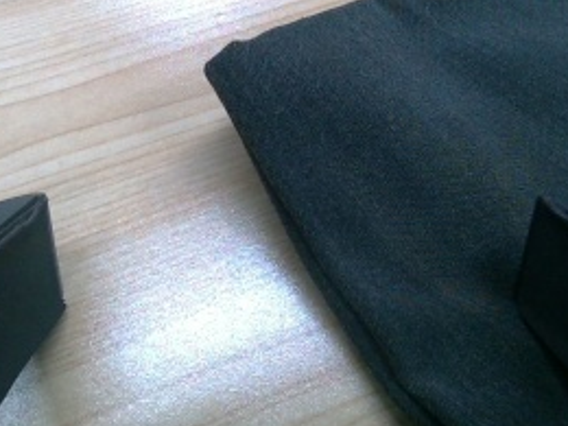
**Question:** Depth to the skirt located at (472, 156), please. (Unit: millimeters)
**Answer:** 102 millimeters

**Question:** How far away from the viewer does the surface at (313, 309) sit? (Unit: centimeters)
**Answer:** 10 centimeters

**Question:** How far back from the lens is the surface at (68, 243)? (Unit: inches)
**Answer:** 4 inches

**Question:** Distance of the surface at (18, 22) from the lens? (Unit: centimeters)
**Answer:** 13 centimeters

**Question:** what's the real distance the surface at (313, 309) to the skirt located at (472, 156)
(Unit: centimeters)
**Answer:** 5 centimeters

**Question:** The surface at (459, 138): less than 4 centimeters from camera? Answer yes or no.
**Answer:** no

